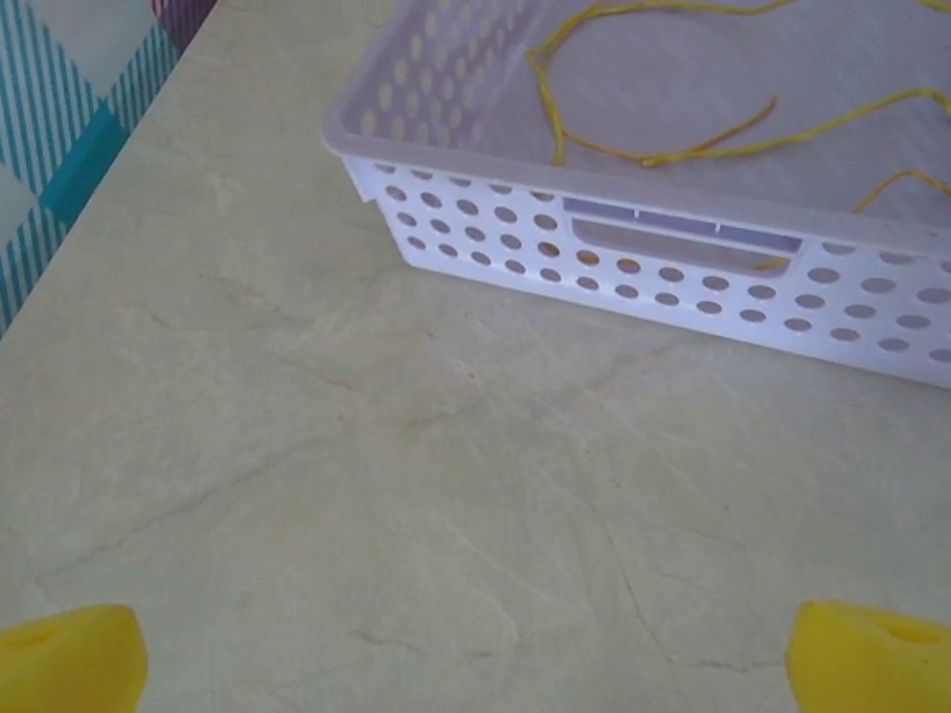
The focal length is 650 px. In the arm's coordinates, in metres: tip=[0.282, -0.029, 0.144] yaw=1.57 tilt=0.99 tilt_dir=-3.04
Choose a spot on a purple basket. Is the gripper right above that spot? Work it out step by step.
Purple basket: at (682, 279)
Where the gripper would land: (523, 708)
Gap right in the picture: about 0.065 m
Gap up in the picture: about 0.129 m
Picture right, in the arm's axes = (cos(yaw), sin(yaw)) = (cos(1.57), sin(1.57)) = (0.001, 1.000)
Picture up, in the arm's axes = (-sin(yaw), cos(yaw)) = (-1.000, 0.001)
Move = gap right * picture right + gap up * picture up = 0.065 * (0.001, 1.000) + 0.129 * (-1.000, 0.001) = (-0.129, 0.065) m
New position = tip + move = (0.282, -0.029) + (-0.129, 0.065) = (0.153, 0.036) m
Distance to move = sqrt((-0.129)^2 + 0.065^2) = 0.144 m
Lined up (within 0.02 m)? 0.144 >= 0.02, so no
